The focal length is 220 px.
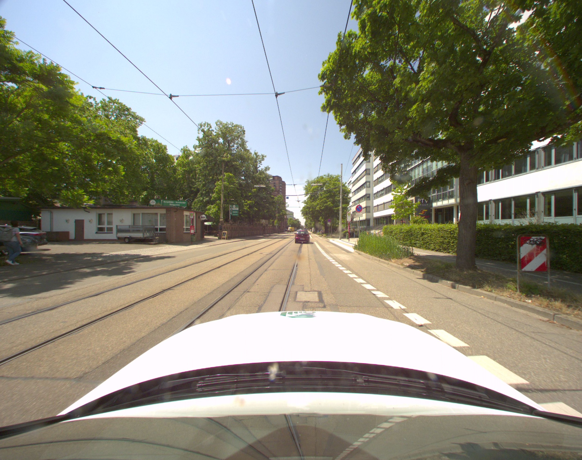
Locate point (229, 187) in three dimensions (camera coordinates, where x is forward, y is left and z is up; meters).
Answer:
(34.62, 10.36, 6.52)

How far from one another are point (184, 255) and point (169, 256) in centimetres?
75

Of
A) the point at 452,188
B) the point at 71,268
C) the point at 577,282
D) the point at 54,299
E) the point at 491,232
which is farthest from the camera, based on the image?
the point at 452,188

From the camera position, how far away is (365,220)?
5490cm

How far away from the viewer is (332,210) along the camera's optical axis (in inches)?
1570

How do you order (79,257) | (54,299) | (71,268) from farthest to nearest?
(79,257) → (71,268) → (54,299)

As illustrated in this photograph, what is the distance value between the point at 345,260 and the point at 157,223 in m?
18.4

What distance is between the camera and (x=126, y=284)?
602 cm

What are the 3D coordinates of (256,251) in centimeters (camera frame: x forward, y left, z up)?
(1501, 269, -154)

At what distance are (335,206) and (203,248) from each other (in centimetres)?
2678

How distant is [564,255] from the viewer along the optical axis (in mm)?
7197

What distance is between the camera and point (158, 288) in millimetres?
5622

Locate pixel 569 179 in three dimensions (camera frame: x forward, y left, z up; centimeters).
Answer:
(1365, -1718, 303)

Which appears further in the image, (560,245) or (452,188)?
(452,188)

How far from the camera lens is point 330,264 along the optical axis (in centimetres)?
946

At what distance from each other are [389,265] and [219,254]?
9501 millimetres

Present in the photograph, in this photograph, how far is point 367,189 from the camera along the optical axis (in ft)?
177

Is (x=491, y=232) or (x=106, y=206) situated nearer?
(x=491, y=232)

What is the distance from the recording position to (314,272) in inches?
300

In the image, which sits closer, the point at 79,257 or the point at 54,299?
the point at 54,299

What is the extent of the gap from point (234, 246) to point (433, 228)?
15321mm

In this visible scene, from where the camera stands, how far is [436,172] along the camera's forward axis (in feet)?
34.1

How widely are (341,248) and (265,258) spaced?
8793 mm
